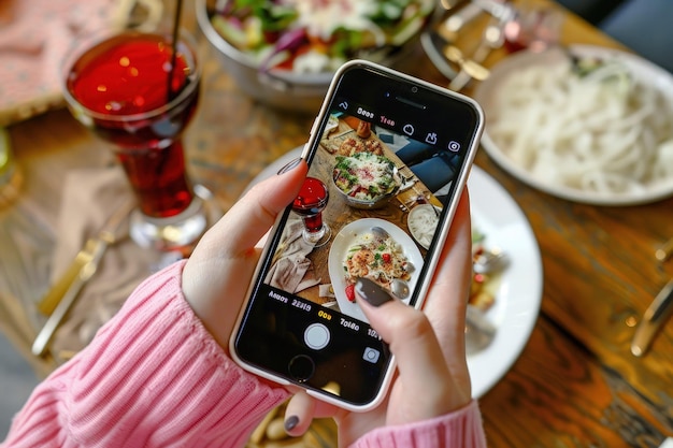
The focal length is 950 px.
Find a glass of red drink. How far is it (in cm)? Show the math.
Position in the image: (142, 124)
Edge pixels: (116, 33), (179, 246)
Span in pixels = √((179 - 116)² + (246 - 33)²) = 222 px
Physical span ≈ 14.9 cm
Distance from the camera = focal length · physical span / span in pixels = 950 · 14.9 / 222 = 63.8 cm
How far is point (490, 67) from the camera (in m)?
0.76
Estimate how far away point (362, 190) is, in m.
0.55
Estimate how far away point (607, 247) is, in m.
0.67
